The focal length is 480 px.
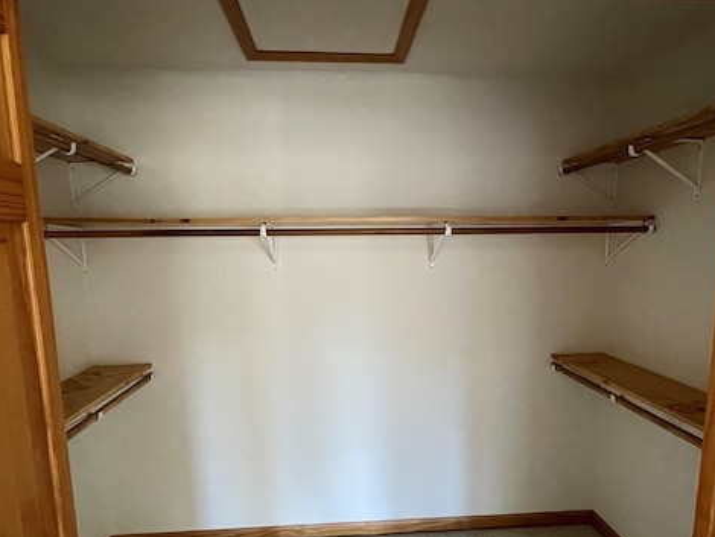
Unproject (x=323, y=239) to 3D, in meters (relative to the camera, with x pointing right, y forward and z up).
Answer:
(-0.16, 2.31, 0.13)

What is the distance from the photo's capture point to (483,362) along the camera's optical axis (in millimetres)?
2423

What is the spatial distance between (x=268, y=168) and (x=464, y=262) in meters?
1.05

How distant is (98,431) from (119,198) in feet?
3.69

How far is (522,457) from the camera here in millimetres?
2480

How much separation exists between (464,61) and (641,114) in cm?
84

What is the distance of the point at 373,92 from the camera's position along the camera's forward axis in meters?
2.31

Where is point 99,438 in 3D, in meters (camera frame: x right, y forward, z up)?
(-1.26, 2.29, -0.84)

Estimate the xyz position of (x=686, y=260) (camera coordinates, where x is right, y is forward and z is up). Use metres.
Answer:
(1.31, 1.89, 0.03)

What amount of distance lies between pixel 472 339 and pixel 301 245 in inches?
38.6

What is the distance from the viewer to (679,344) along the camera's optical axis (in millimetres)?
1904

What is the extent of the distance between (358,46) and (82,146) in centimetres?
111

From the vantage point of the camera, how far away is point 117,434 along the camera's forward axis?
2318mm

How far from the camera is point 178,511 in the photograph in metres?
2.37

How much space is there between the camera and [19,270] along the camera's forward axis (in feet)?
2.71

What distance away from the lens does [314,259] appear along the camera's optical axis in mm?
2322

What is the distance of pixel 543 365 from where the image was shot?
245cm

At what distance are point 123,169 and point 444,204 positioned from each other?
1.49 metres
